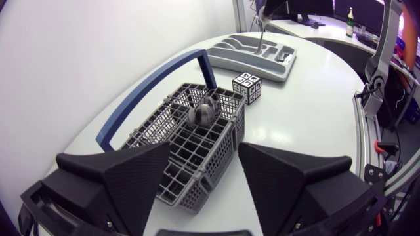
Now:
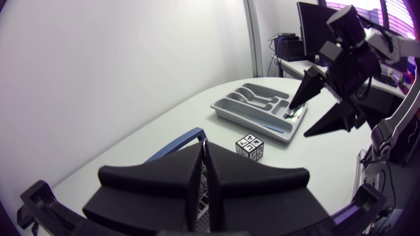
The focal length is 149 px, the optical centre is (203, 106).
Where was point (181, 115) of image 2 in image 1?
hidden
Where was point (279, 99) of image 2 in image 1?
[267, 46]
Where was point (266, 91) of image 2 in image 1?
[253, 41]
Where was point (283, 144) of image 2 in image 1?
[279, 84]
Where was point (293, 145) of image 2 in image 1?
[289, 85]
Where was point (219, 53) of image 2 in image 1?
[201, 11]
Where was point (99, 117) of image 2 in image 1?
[83, 84]
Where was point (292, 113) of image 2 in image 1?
[282, 59]
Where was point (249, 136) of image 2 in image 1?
[245, 73]
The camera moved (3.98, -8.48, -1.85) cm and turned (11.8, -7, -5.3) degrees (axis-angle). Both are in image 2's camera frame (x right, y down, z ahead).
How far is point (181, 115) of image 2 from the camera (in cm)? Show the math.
Match in image 1: hidden, so can't triangulate
Estimated depth: about 73.6 cm
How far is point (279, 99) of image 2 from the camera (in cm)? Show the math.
Match in image 1: (267, 46)
Lens distortion: too large to triangulate
Estimated depth: about 58.9 cm
